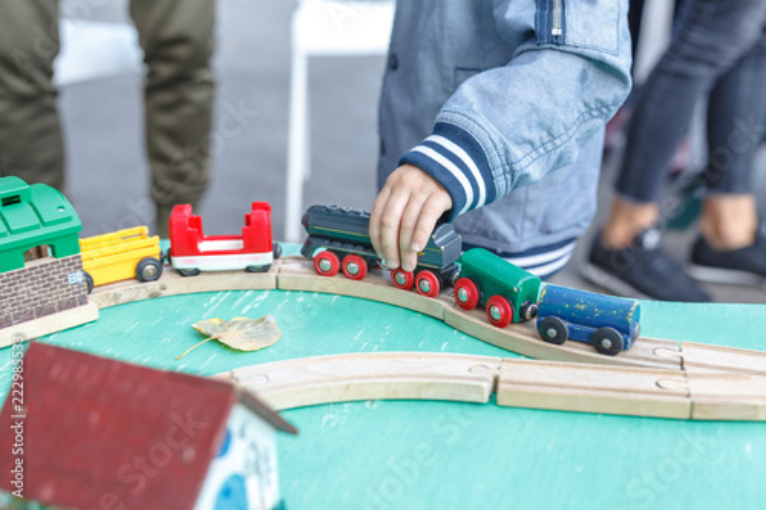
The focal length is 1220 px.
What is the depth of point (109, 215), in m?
2.012
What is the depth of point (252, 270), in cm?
95.8
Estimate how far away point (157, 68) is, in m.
1.623
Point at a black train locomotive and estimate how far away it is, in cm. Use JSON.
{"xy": [359, 253], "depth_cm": 95.5}
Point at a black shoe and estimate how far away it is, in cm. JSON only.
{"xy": [641, 271], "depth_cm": 179.0}
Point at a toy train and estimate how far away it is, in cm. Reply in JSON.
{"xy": [475, 282], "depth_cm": 91.0}
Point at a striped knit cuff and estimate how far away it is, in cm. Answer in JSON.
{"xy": [455, 167], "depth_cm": 89.3}
